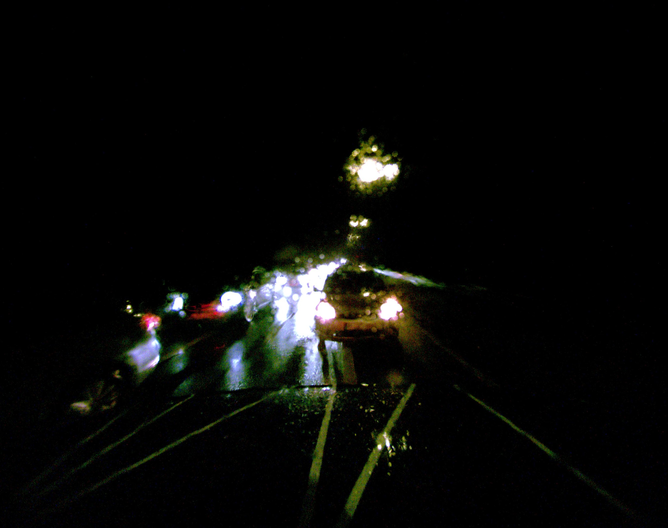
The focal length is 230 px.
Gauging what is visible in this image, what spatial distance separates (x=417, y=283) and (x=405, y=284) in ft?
9.64

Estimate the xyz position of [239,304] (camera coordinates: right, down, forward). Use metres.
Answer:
(-2.51, 1.00, 6.15)

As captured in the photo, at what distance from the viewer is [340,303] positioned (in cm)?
463

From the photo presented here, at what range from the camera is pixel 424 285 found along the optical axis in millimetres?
9836

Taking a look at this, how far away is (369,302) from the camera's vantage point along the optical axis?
15.1 ft

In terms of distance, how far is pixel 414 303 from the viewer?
870cm

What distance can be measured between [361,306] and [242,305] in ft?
11.2

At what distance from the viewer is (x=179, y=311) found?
5662mm

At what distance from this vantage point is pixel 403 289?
1238 centimetres

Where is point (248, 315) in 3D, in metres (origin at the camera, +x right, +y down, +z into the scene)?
(-2.38, 1.33, 6.45)

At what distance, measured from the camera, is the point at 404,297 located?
407 inches

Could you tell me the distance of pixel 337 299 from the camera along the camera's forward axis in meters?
4.68

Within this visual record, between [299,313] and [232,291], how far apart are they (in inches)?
97.0

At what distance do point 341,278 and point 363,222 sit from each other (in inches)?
1870

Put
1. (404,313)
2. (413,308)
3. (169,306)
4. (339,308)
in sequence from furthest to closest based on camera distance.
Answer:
(413,308) → (404,313) → (169,306) → (339,308)

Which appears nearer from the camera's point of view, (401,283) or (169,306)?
(169,306)

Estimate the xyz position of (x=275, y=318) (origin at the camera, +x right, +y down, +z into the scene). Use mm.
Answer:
(-1912, 1651, 7503)

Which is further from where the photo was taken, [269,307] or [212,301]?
[269,307]

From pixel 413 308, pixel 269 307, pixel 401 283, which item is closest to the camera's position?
pixel 413 308

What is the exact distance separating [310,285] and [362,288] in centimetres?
824

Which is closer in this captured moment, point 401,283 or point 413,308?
point 413,308

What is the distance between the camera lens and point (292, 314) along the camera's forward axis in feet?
25.9

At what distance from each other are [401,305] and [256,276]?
5.35m
